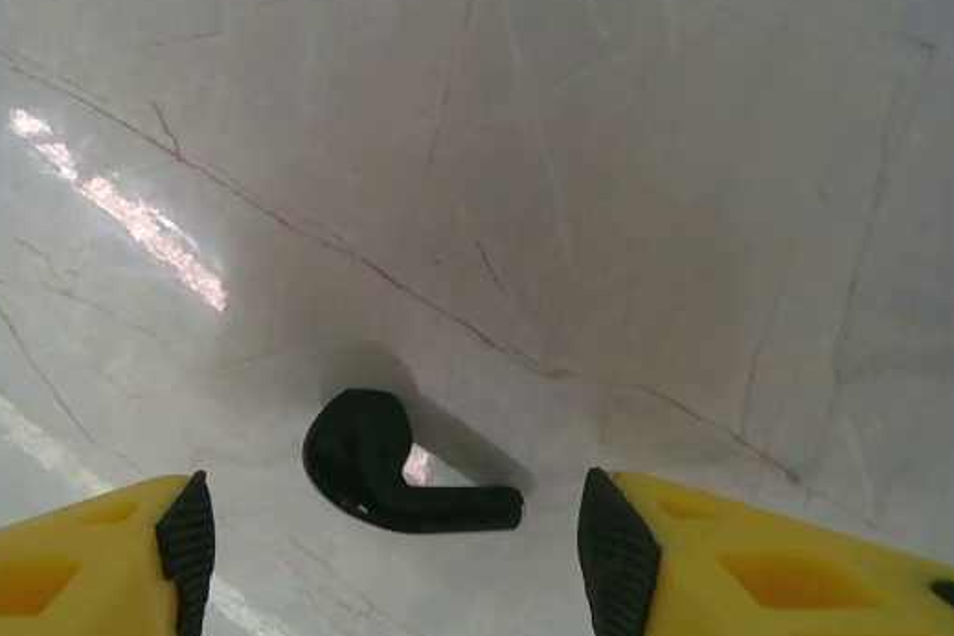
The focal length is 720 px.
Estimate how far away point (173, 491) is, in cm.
8.3
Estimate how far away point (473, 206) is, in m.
0.10
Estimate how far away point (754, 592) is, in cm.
7.0
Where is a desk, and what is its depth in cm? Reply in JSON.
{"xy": [539, 74], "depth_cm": 8.9}
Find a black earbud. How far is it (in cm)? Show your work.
Position in the image: (375, 462)
Edge pixels: (318, 414), (471, 532)
Apparent size = √((471 − 318)² + (532 − 414)²) = 193 px
Real size ≈ 2.8 cm
Depth = focal length × real size / apparent size = 720 × 2.8 / 193 = 10.4 cm
